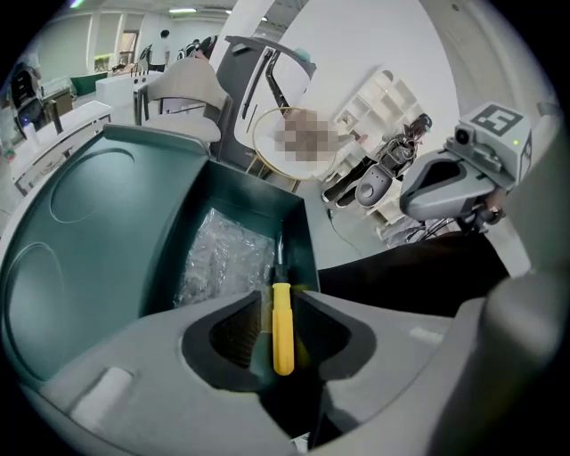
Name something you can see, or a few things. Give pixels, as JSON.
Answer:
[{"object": "yellow-handled screwdriver", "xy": [281, 329]}]

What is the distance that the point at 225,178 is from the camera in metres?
0.16

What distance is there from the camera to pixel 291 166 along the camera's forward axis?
2.586ft

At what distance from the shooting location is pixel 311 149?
0.96 metres

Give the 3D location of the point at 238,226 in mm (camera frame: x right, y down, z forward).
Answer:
(-59, -1, 178)

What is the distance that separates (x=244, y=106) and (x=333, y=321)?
1.28 metres

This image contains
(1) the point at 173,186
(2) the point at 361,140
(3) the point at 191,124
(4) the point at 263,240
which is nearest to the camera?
(1) the point at 173,186

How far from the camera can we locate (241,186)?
0.17 metres

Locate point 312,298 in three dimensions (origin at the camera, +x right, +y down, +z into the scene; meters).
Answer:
(0.022, 0.051, 0.088)

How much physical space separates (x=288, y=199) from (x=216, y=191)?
0.10 meters

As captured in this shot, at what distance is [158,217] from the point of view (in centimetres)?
7.8

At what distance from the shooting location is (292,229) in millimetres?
187

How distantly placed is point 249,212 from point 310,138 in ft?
3.31

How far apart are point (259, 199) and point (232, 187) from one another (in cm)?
4.1

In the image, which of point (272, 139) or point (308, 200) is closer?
point (272, 139)

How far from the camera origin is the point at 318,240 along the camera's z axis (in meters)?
1.38

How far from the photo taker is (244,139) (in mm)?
1002

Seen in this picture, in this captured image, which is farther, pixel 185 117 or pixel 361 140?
pixel 361 140
